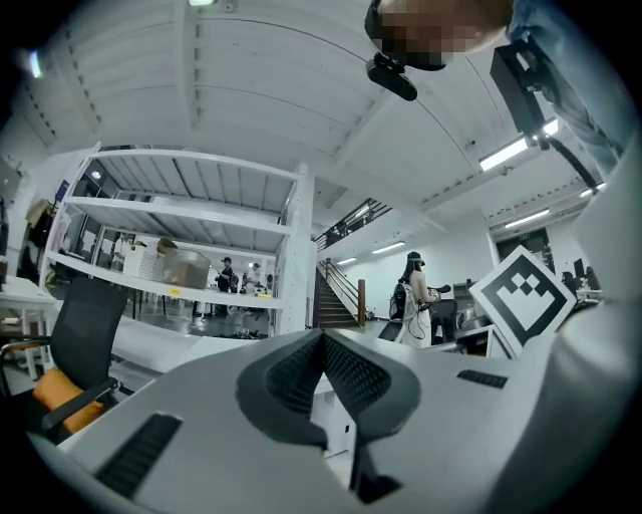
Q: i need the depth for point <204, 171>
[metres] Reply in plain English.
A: It's roughly 0.9 m from the lens.
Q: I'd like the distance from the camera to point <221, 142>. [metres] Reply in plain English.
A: I'd estimate 1.4 m.
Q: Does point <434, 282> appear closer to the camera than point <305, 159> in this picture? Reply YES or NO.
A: NO
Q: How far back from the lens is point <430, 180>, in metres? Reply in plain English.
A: About 2.0 m.
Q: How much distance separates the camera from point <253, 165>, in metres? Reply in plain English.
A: About 0.9 m from the camera.
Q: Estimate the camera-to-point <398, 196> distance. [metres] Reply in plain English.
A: It's about 2.4 m away.
